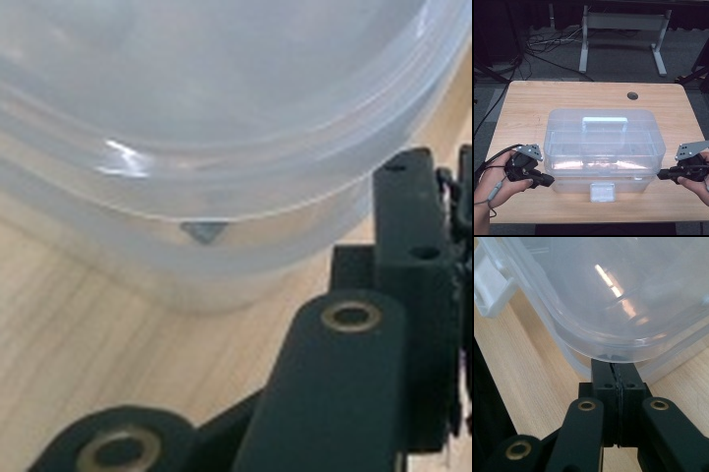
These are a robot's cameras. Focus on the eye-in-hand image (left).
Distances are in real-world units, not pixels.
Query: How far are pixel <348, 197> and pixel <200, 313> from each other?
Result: About 6.0 cm, straight-line.
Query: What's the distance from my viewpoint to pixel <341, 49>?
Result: It's roughly 23.7 cm from the lens.
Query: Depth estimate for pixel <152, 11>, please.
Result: Depth: 23.7 cm.
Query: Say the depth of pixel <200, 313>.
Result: I'd say 21.9 cm.
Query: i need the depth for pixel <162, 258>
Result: Approximately 22.2 cm.
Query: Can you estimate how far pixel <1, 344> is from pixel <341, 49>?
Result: They're about 13.9 cm apart.
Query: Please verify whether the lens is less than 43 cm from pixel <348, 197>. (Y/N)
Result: Y
